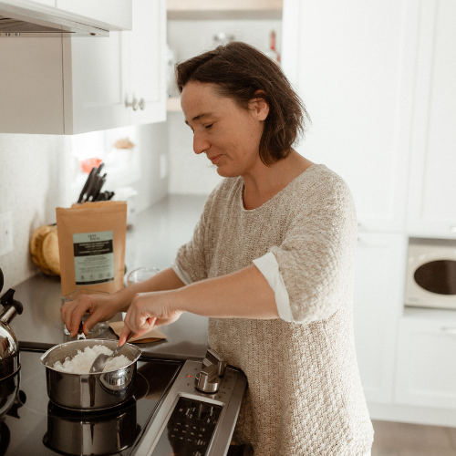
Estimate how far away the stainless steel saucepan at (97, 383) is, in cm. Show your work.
Edge pixels: (40, 359), (138, 359)
Actual span ~ 18.2 cm
Span in pixels = 138 - 40 = 98 px
Focal length ~ 520 px
Depth = focal length * actual span / span in pixels = 520 * 18.2 / 98 = 96.6 cm
